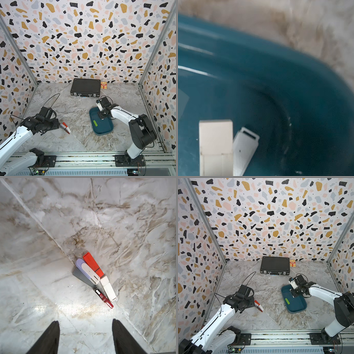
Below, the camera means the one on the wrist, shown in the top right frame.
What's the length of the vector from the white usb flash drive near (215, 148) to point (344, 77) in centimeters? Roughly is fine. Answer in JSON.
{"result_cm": 13}

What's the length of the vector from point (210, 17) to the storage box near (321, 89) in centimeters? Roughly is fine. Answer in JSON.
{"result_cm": 10}

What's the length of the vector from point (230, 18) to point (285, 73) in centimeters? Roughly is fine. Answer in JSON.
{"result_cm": 7}

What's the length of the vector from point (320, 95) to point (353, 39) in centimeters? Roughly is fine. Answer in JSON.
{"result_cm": 9}

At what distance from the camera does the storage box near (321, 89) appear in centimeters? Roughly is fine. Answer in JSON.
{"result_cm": 10}

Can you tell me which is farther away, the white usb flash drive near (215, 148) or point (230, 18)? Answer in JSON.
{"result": "point (230, 18)"}

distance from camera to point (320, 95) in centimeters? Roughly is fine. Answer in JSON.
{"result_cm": 10}

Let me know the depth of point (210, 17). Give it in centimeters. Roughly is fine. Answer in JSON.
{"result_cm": 14}

